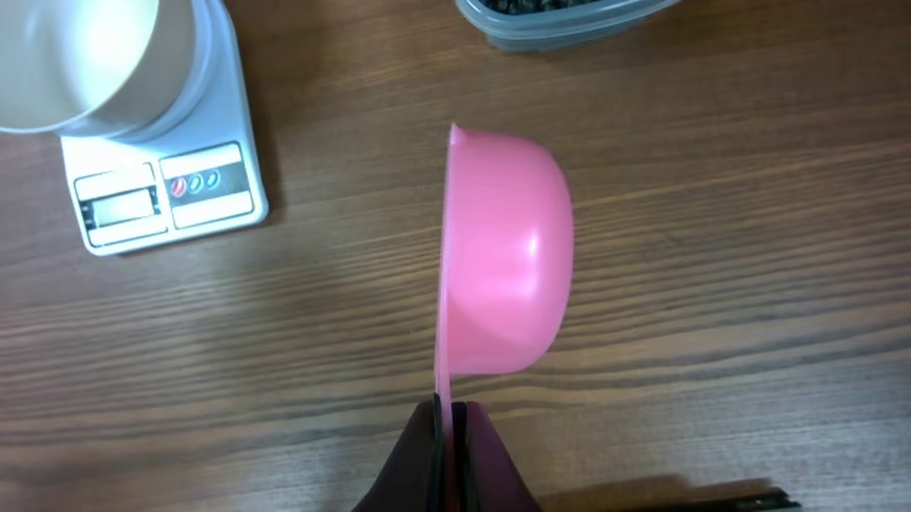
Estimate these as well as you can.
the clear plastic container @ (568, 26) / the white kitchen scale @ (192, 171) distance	28.6 centimeters.
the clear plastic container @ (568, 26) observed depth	27.5 centimeters.
